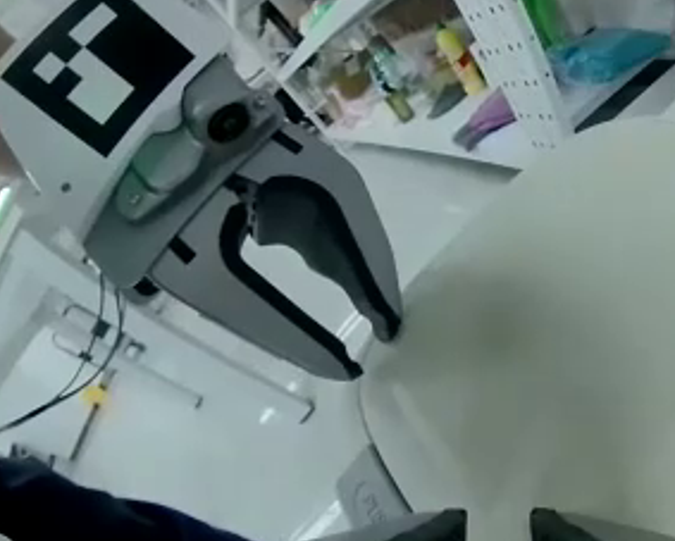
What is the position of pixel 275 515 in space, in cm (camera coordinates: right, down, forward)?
(-19.9, 58.9, 82.2)

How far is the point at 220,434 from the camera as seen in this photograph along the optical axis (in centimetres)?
125.6

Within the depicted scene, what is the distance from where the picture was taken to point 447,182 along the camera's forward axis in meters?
1.174

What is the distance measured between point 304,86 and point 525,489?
2500 millimetres

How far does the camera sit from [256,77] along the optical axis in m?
3.253

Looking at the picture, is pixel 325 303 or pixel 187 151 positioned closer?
pixel 187 151

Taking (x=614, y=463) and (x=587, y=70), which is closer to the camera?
(x=614, y=463)

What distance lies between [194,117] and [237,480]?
113.8cm

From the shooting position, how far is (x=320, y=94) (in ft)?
6.859

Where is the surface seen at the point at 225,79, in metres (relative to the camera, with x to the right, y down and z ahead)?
(-0.046, -0.072, 0.142)

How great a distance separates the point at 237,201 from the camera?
0.532 ft

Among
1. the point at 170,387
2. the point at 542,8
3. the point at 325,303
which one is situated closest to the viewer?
the point at 542,8

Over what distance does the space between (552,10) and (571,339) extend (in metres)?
1.104

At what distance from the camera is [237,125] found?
15.5 cm

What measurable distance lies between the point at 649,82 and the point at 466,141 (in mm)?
467

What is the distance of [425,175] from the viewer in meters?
1.317

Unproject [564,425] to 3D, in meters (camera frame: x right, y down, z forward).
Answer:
(0.076, 0.054, 0.100)

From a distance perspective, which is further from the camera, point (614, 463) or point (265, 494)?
point (265, 494)

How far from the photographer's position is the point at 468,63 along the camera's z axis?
97.8 cm

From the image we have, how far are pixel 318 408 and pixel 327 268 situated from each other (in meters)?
0.815

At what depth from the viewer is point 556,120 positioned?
0.491m

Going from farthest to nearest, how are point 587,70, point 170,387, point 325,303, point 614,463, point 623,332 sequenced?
point 170,387 > point 325,303 > point 587,70 > point 623,332 > point 614,463

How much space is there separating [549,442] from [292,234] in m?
0.173
